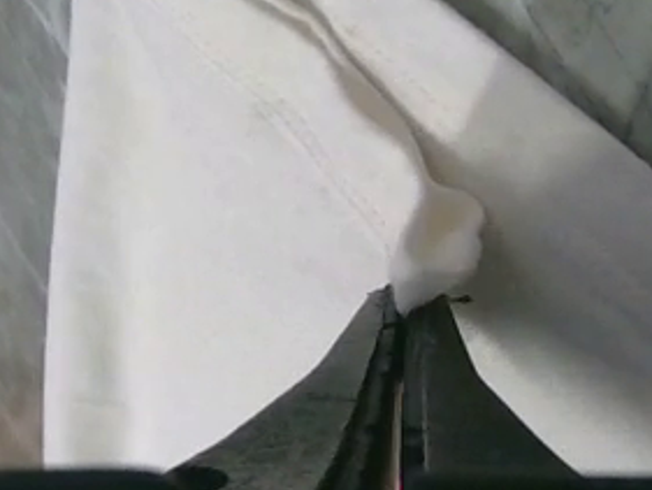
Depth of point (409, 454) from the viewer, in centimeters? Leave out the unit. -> 8.4
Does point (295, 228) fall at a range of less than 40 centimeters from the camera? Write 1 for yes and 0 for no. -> 1
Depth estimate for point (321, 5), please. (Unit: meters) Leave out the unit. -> 0.142
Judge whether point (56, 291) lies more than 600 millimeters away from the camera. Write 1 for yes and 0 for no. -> 0
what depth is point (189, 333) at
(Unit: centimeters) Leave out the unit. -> 23.4
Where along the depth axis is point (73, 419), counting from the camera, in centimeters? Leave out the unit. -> 29.8
